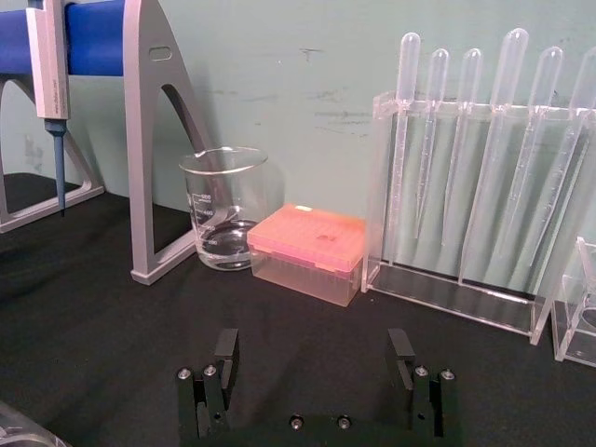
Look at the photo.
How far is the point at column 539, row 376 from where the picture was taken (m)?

0.27m

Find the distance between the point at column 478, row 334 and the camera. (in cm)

31cm

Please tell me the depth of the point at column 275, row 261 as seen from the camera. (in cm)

37cm

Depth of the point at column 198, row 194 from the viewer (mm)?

365mm

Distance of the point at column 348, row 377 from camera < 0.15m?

no

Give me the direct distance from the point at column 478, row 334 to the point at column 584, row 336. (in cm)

8cm

